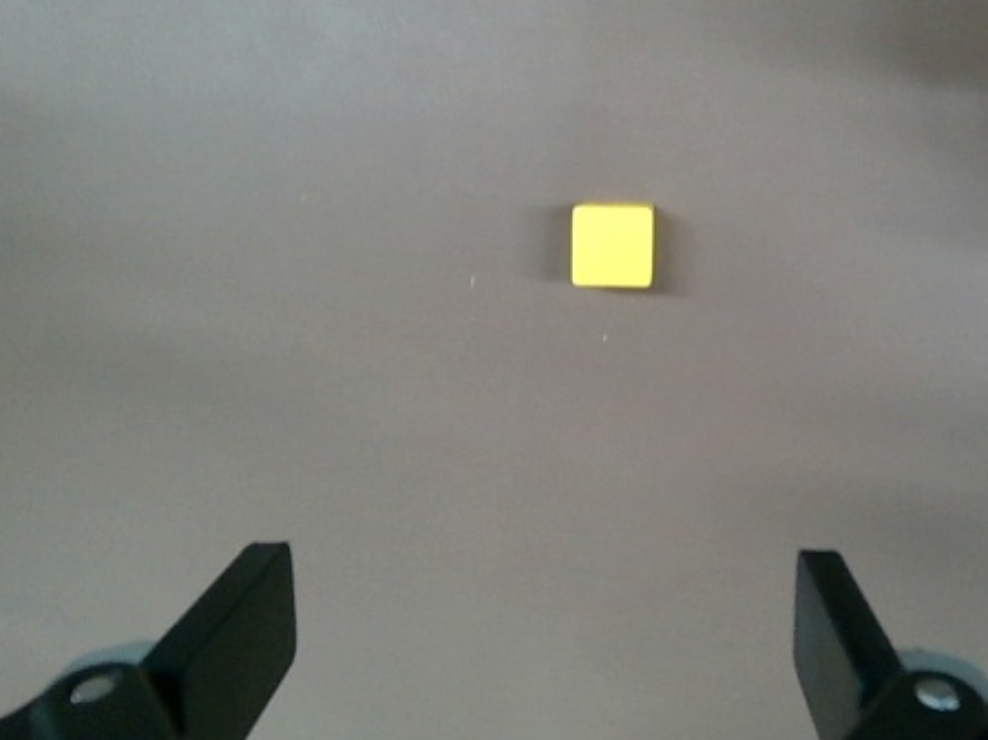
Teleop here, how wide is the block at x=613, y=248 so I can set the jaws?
Measured across, the block at x=613, y=248 comes to 55mm.

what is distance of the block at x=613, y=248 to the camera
The distance from the camera to the block at x=613, y=248 is 533mm.

